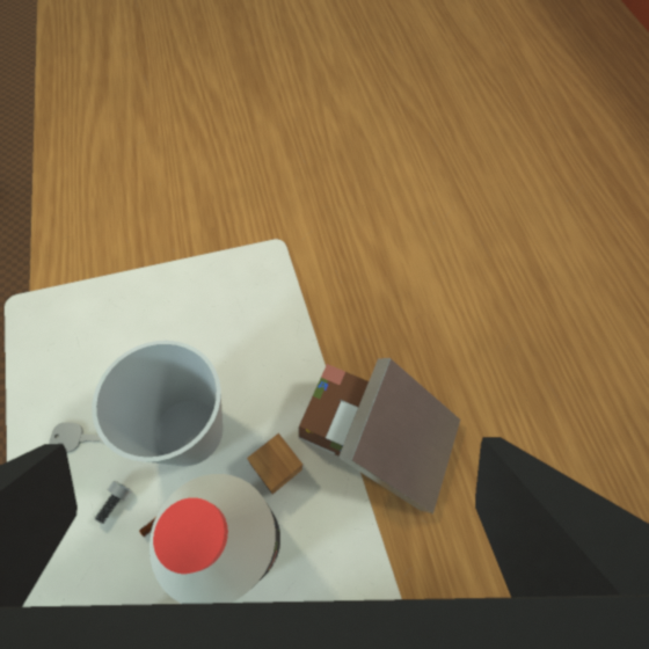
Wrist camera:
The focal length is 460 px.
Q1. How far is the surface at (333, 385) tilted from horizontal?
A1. 0°

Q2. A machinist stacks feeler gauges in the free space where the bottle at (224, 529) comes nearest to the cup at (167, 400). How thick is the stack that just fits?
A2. 2.7 cm

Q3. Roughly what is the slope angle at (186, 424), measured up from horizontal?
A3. 0°

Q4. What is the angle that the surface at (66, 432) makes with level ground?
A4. 0°

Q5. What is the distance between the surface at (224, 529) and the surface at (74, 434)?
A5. 27.5 cm

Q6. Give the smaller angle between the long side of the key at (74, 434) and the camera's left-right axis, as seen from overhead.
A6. 3°

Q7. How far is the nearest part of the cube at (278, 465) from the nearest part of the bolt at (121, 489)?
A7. 9.9 cm

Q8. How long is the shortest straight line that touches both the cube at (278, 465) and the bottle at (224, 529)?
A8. 1.0 cm

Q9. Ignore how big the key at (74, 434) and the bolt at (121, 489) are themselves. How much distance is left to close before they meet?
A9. 3.7 cm

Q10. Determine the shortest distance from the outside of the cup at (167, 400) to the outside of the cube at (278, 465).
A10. 2.9 cm

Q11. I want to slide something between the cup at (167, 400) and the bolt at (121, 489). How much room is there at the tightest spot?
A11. 3.2 cm

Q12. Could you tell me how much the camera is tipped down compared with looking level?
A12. 64°

